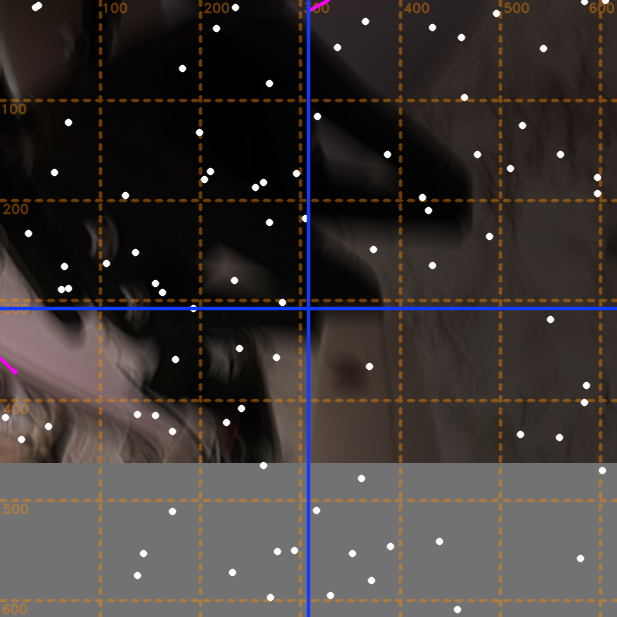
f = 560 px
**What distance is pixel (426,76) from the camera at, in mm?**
785

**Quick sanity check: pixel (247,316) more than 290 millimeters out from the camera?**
No.

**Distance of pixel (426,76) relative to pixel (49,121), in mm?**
735

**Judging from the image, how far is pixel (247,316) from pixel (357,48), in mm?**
703

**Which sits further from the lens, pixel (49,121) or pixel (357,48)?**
pixel (357,48)

